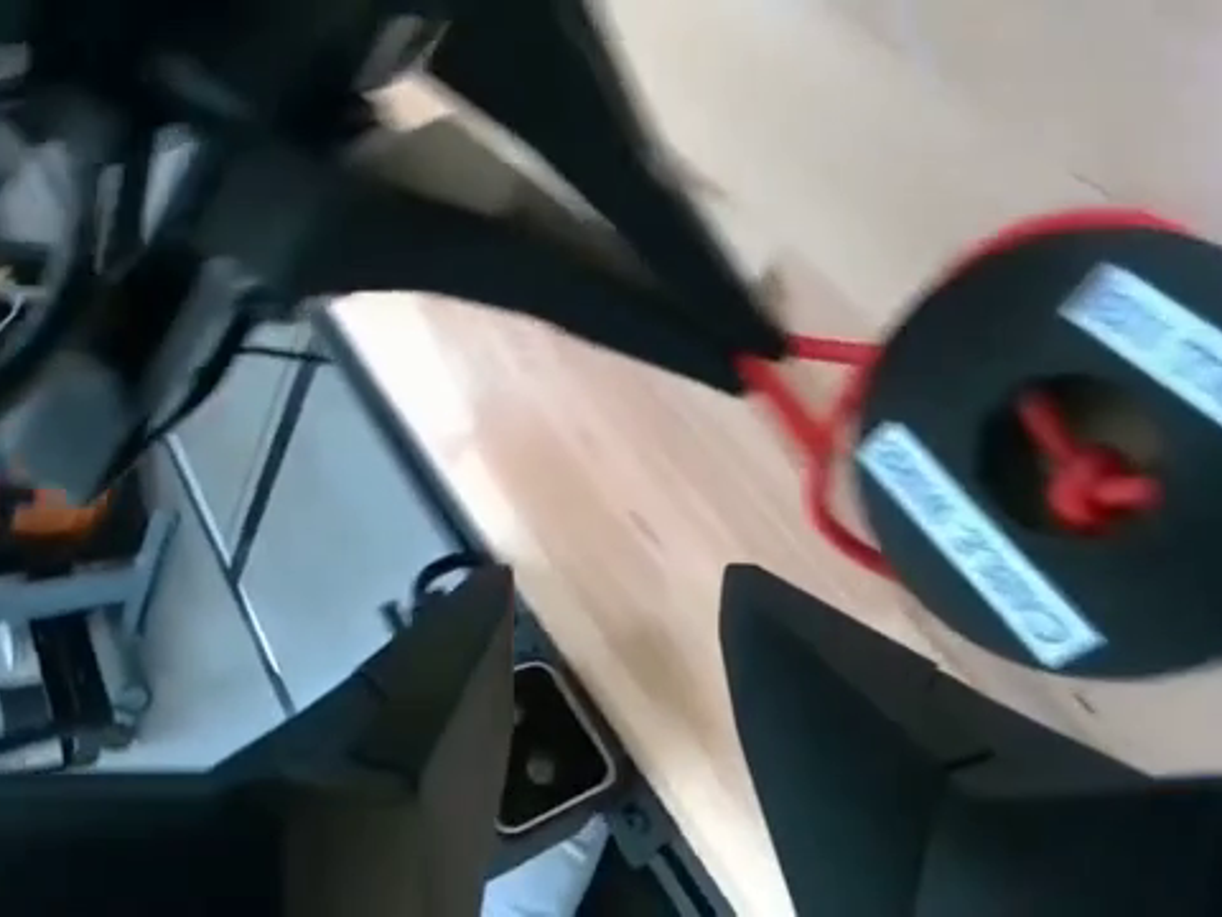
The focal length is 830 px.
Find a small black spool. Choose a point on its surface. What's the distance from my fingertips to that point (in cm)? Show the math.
Where the fingertips would meet: at (632, 594), depth ≈ 10.9 cm
Small black spool: at (1179, 584), depth ≈ 11.5 cm
Ahead = object depth − fingertip depth = 11.5 − 10.9 = 0.6 cm
Right of the fingertips ≈ 7.8 cm
Down from the fingertips ≈ 0.0 cm
Total distance = √(ahead² + right² + down²) = √(0.6² + 7.8² + 0.0²) = 7.8 cm
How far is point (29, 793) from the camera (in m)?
0.03
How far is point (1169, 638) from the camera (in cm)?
11.7
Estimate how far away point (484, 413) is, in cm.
27.9
